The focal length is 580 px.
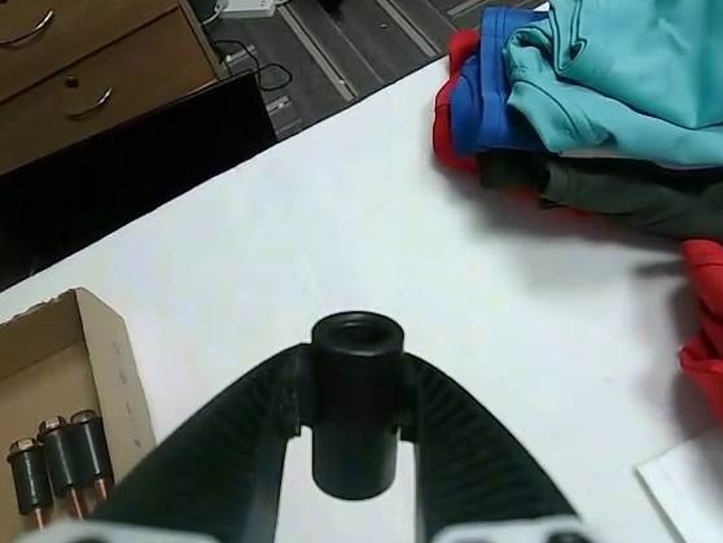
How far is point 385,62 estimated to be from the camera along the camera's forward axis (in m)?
1.47

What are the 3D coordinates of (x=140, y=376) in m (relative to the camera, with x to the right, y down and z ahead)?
(-0.148, 0.070, 0.394)

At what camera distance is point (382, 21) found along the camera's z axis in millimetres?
1544

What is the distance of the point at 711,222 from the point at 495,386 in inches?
6.03

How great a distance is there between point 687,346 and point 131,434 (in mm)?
315

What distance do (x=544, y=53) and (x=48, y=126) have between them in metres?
1.08

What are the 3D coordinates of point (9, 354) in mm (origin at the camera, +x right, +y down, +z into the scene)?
(-234, 55, 394)

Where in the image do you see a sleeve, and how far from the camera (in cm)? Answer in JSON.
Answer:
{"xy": [356, 362], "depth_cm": 13.1}

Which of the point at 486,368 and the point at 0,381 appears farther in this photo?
the point at 0,381

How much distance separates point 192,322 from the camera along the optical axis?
1.333 ft

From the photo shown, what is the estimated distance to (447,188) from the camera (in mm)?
413

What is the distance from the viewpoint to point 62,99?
1131mm

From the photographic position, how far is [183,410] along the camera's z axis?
377 mm

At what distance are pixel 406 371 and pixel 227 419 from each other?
0.04 m

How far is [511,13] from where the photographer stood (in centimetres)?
43.0

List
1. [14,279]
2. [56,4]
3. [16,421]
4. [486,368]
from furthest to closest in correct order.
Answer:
[14,279]
[56,4]
[16,421]
[486,368]

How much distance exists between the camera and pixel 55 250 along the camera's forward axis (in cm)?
119.0

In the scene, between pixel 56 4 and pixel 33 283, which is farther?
pixel 56 4
